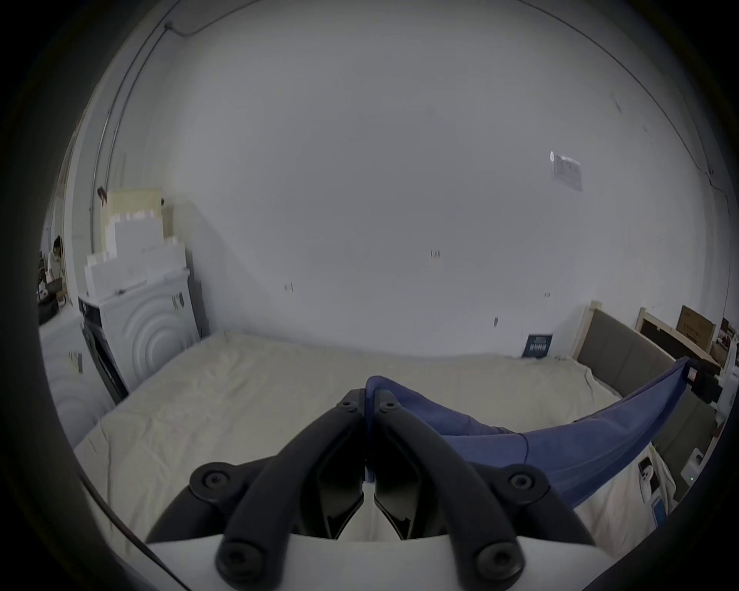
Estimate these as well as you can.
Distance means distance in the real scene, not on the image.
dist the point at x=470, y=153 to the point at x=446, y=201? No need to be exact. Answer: 25 cm
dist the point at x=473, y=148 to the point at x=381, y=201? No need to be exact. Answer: 46 cm
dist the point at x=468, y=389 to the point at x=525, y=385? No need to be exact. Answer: 27 cm
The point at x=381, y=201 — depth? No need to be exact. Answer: 82 cm
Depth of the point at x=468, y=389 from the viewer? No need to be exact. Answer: 71 cm
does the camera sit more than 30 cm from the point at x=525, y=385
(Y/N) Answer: Y
